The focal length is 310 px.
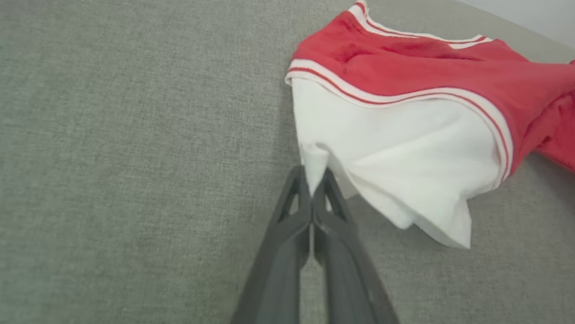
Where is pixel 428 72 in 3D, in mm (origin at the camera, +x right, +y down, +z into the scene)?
(84, -53, 178)

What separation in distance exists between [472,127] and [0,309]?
19.9 centimetres

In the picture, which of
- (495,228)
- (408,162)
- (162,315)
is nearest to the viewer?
(162,315)

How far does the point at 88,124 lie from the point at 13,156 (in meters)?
0.029

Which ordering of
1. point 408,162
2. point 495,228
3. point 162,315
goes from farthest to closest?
point 495,228, point 408,162, point 162,315

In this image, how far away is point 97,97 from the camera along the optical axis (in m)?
0.143

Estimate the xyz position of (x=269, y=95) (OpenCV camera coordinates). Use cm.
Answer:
(-1.0, -3.7, 16.8)

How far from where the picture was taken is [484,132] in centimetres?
14.7

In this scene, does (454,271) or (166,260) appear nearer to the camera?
(166,260)

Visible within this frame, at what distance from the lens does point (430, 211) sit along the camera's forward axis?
0.133 m

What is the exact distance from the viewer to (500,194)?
18.0 centimetres

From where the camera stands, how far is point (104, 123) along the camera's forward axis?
5.41 inches

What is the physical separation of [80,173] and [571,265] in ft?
0.841

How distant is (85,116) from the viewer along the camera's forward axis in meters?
0.137

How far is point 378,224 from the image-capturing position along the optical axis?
0.482 ft

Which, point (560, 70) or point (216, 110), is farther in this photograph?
point (560, 70)

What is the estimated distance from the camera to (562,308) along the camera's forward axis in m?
0.155

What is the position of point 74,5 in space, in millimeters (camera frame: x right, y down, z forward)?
(-121, -89, 170)

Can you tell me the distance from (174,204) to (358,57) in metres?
0.135

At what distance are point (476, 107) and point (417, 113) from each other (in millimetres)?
29

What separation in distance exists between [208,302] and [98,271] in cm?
4.0

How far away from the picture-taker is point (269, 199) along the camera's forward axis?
14.0 centimetres

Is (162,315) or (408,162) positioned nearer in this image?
(162,315)
